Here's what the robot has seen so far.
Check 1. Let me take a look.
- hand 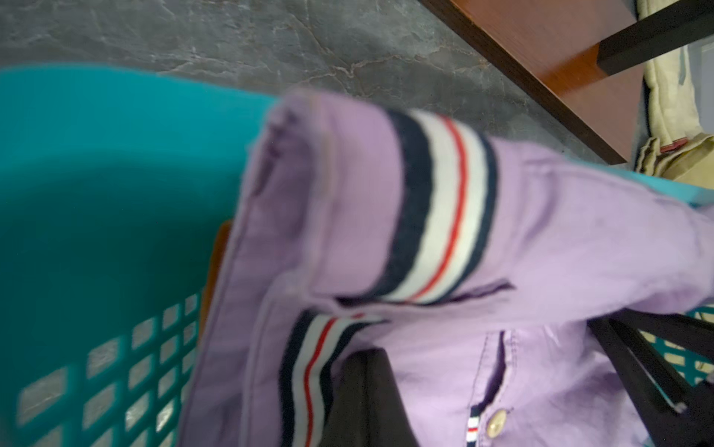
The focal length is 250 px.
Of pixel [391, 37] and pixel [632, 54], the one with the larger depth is pixel [632, 54].
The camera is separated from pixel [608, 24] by 247 millimeters.
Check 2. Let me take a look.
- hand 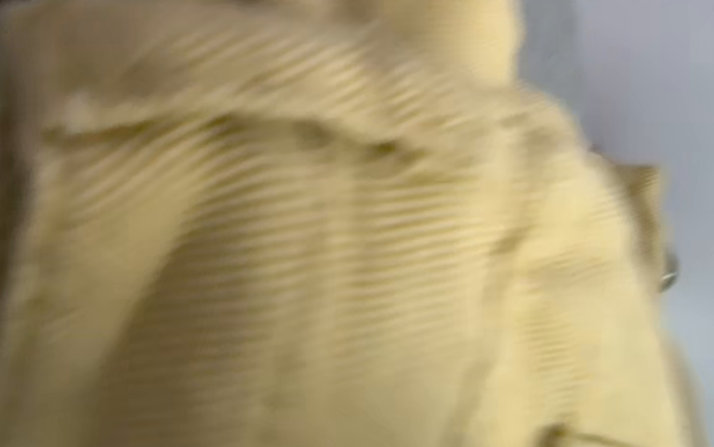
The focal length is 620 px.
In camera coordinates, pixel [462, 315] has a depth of 91 millimeters.
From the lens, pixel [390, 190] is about 75 millimeters away.
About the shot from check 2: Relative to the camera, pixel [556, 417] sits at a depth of 121 millimeters.
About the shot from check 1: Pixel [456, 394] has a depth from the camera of 112 millimeters.
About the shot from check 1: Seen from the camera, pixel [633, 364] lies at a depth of 104 millimeters.
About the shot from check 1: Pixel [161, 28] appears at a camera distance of 120 millimeters.
